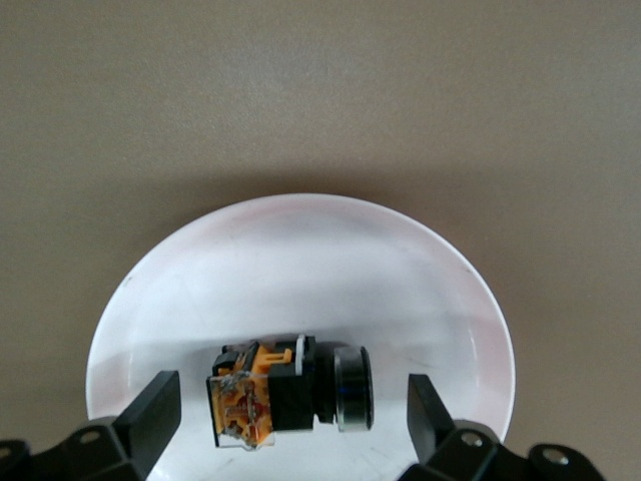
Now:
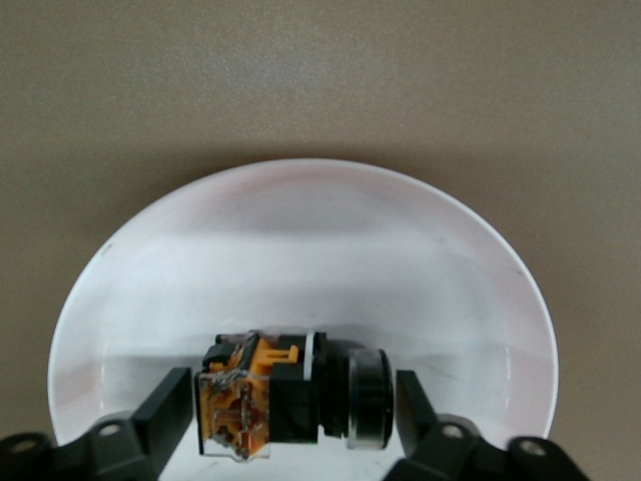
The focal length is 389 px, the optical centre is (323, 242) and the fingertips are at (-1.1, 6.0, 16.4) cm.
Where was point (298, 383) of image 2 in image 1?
[291, 378]
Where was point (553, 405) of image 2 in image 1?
[513, 378]
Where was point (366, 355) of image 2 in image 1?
[348, 351]
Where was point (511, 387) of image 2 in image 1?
[479, 369]
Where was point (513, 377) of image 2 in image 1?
[479, 360]
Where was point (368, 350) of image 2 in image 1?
[350, 347]
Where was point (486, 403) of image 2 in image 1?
[460, 386]
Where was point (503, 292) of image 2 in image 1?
[459, 288]
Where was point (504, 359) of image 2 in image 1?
[470, 346]
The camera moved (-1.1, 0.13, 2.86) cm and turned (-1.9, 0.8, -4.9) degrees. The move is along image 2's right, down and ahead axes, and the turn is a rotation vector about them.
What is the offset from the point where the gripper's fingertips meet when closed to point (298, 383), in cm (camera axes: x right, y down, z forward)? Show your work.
In image 1: (291, 378)
Lens distortion: small
Corrected for the turn = (291, 378) rotated by (1.9, -0.8, 4.9) degrees = (275, 360)
Disparity in x = 275 - 298 = -23 px
Pixels from centre = 275 - 323 = -48 px
Depth = (focal length × move right - pixels from centre × move ahead) / disparity = (389 × (-1.1) - (-48) × 2.86) / (-23) = (-427.9 - (-137.28)) / (-23) = -290.62 / (-23) = 12.6 cm
Right of the camera = (x - centre x) × depth / focal length = (298 - 323) × 12.6 / 389 = -0.8 cm
Down from the camera = (y - centre y) × depth / focal length = (383 - 242) × 12.6 / 389 = 4.6 cm
Offset = (right, down, depth) - fingertips = (-0.8, 4.6, 12.6) - (-1.1, 6.0, 16.4) = (0.3, -1.4, -3.8) cm
Between the fingers? maybe
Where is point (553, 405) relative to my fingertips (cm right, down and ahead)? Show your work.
In image 1: (513, 378)
Lens distortion: small
Corrected for the turn = (513, 378) rotated by (1.9, -0.8, 4.9) degrees = (493, 378)
Disparity in x = 493 - 553 = -60 px
Pixels from centre = 493 - 323 = 170 px
Depth = (focal length × move right - pixels from centre × move ahead) / disparity = (389 × (-1.1) - 170 × 2.86) / (-60) = (-427.9 - 486.2) / (-60) = -914.1 / (-60) = 15.2 cm
Right of the camera ≈ 9.1 cm
Down from the camera ≈ 6.5 cm
Offset = (right, down, depth) - fingertips = (9.1, 6.5, 15.2) - (-1.1, 6.0, 16.4) = (10.2, 0.5, -1.2) cm
Between the fingers? no
